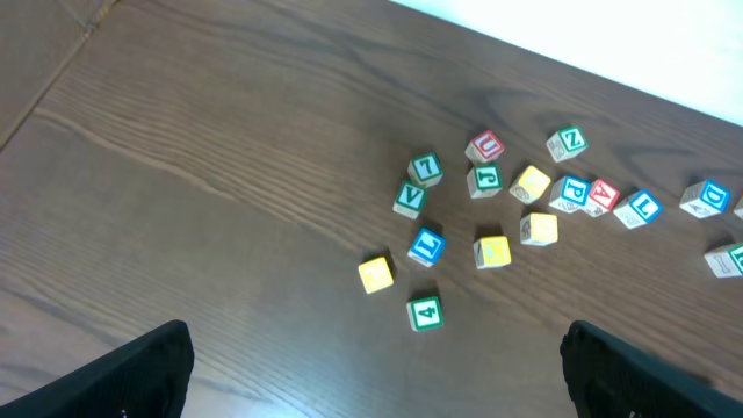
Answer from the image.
<question>How far away from the fingertips is the yellow block near (x=535, y=180)? Answer in a sentence.</question>
<answer>From the end effector fingertips to the yellow block near (x=535, y=180) it is 39.7 centimetres.</answer>
<question>tool tip to the yellow cube near (x=375, y=272), distance please
Answer in a sentence.</question>
<answer>The separation between the fingertips and the yellow cube near (x=375, y=272) measures 30.9 centimetres.</answer>
